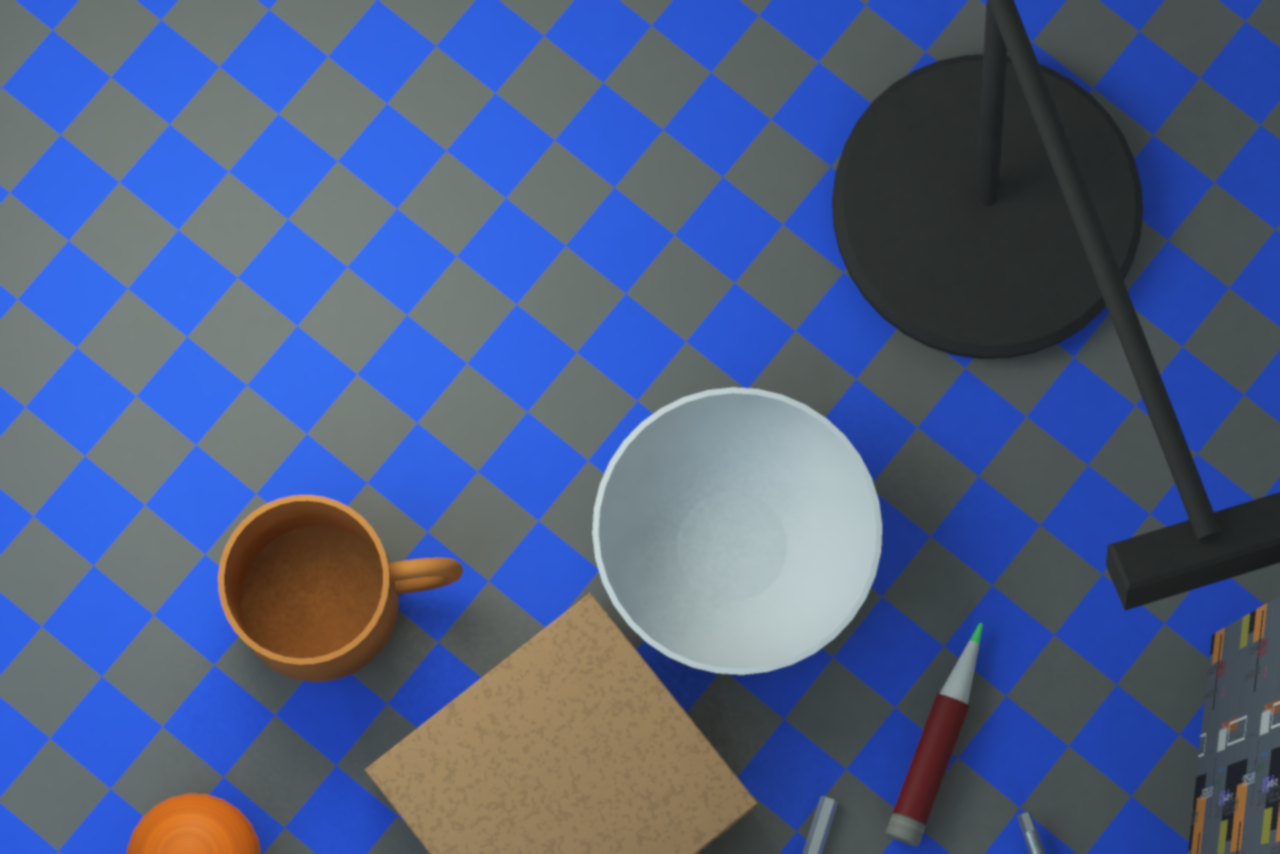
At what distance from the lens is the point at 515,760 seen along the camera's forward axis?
1.653 m

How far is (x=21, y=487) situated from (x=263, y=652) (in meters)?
0.194

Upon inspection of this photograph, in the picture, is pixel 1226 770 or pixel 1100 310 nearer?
pixel 1226 770

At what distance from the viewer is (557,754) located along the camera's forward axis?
65.12 inches

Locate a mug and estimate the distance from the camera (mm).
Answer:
[317,587], 1729 mm

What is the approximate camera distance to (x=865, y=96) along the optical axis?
1.787 meters

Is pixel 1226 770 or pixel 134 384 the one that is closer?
pixel 1226 770

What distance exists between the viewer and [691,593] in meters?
1.731

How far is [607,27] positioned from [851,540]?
0.319m

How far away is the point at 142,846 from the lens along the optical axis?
165.2 cm

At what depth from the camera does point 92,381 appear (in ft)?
5.741

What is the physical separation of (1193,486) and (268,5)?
23.90 inches

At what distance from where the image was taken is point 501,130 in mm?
1779

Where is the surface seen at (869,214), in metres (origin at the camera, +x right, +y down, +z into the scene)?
(0.125, -0.115, 1.756)

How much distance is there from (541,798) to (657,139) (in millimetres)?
376

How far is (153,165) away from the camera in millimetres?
1772

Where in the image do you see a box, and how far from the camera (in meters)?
(564, 756), 1.654 meters

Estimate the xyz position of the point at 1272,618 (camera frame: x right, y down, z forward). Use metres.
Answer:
(0.309, 0.093, 1.580)
